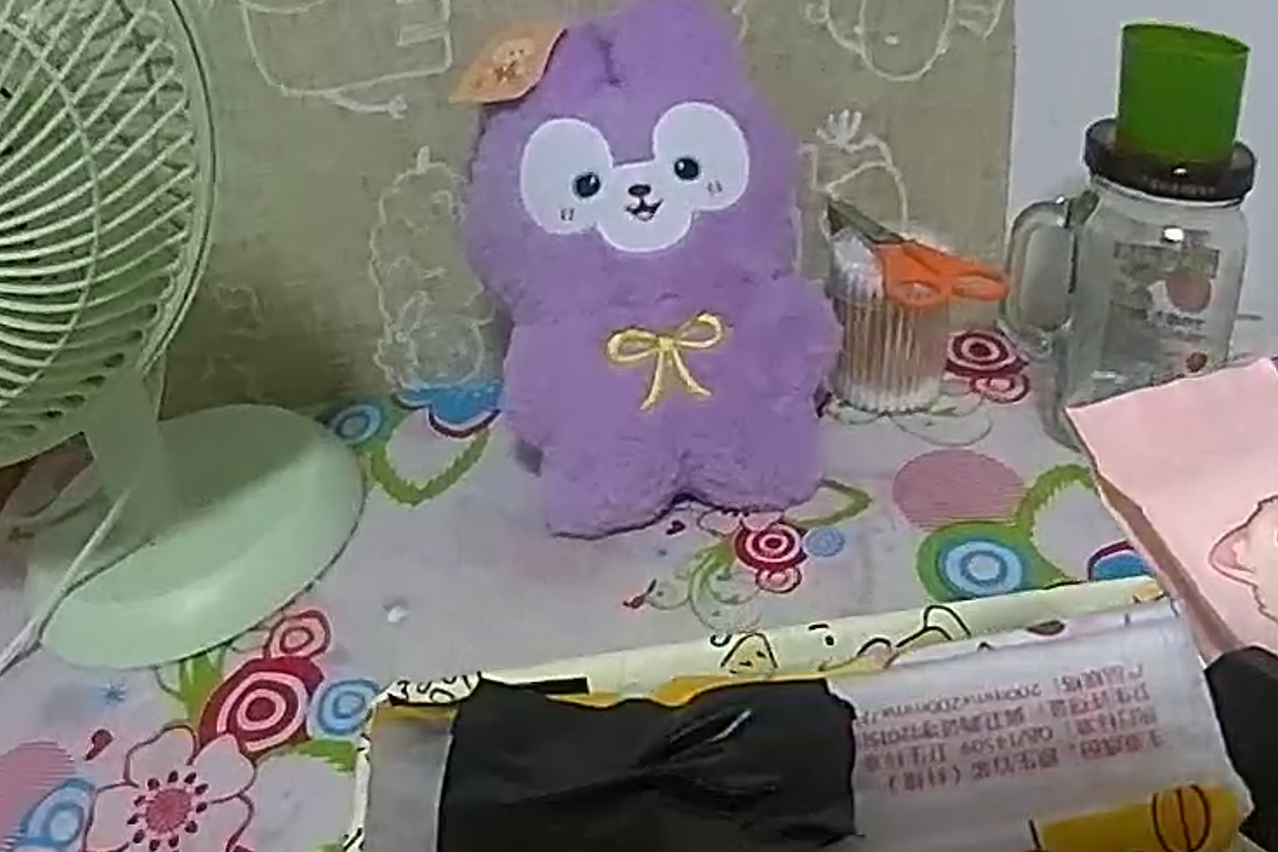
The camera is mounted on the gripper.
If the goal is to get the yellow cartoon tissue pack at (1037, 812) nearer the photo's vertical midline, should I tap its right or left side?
right
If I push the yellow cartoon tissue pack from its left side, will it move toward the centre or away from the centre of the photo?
away from the centre
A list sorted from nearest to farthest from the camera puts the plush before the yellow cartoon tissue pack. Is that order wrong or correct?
wrong
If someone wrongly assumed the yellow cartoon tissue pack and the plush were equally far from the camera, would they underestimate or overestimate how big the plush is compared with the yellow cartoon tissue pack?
underestimate
